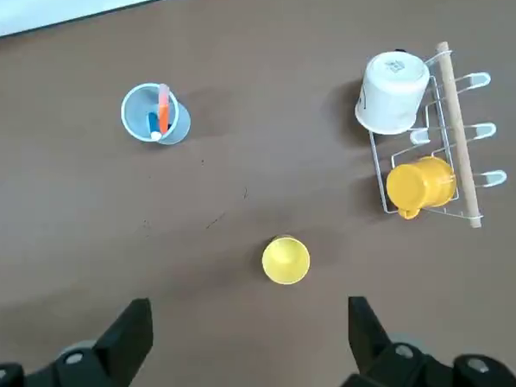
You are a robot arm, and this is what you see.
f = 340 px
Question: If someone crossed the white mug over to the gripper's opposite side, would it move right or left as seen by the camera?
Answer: left

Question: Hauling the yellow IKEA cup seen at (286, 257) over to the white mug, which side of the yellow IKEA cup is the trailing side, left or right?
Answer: left

